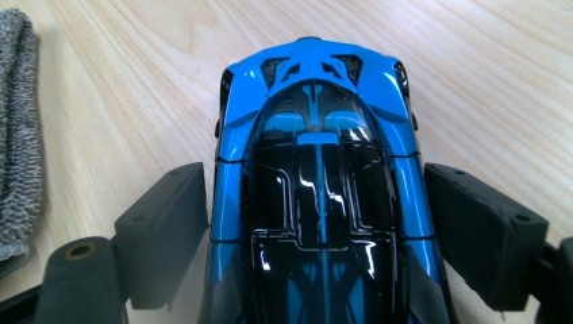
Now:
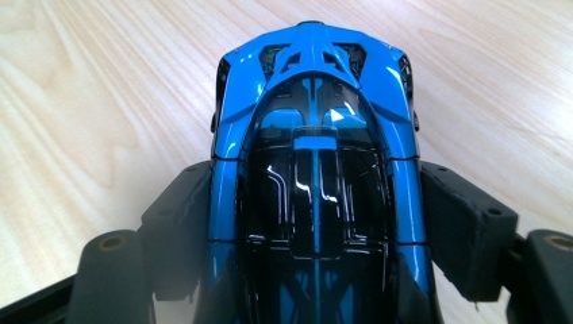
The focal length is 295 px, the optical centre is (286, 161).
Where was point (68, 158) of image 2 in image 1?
[149, 31]
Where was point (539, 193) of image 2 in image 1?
out of view
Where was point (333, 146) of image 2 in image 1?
moved
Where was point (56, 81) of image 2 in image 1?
out of view
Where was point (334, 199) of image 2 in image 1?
moved
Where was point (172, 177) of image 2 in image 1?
[250, 46]
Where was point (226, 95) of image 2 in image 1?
moved
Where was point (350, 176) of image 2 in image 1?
moved
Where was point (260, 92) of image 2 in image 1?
moved
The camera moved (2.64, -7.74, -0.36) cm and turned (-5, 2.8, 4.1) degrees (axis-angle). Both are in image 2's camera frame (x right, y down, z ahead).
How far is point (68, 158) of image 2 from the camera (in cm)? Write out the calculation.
Match in image 1: (149, 31)
Lens distortion: small
With the camera's turn undone = (149, 31) rotated by (5, -2.8, -4.1) degrees = (114, 7)
Shift in y = 7 − 158 = -151 px
Pixels from centre = 7 − 161 = -154 px
Depth = (focal length × move down − pixels from centre × move ahead) / shift = (295 × (-7.74) − (-154) × (-0.36)) / (-151) = (-2283.3 − 55.44) / (-151) = -2338.74 / (-151) = 15.5 cm
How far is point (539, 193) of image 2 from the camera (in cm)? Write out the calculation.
Match in image 1: out of view, so can't triangulate
Depth ≈ 13.2 cm
